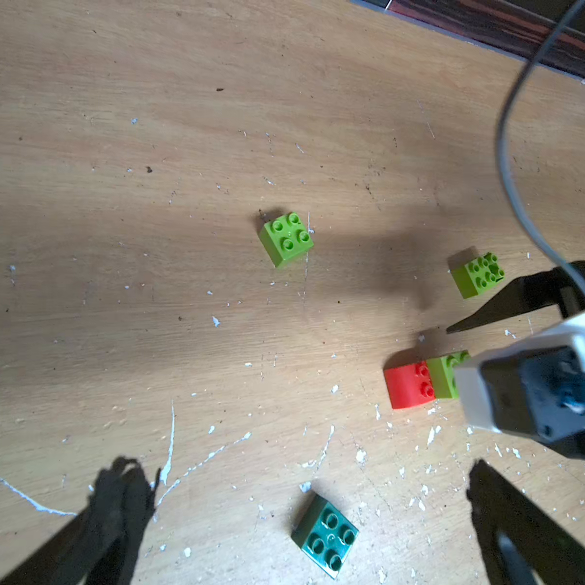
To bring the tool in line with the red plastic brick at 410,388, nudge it right.
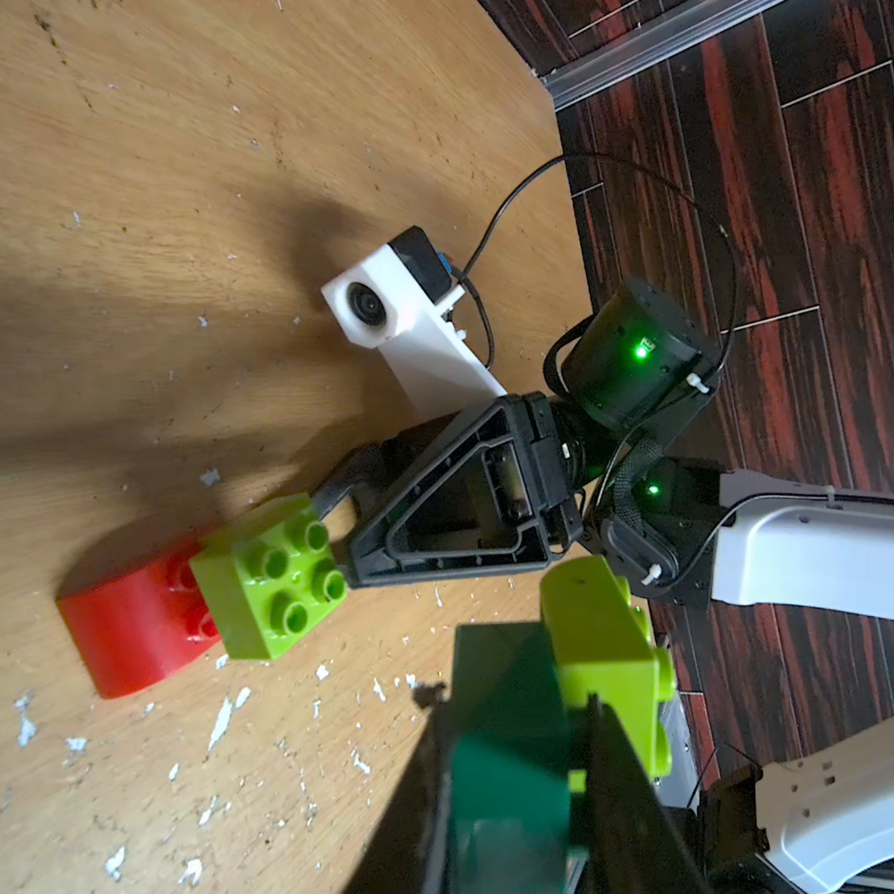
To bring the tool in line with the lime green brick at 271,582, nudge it left.
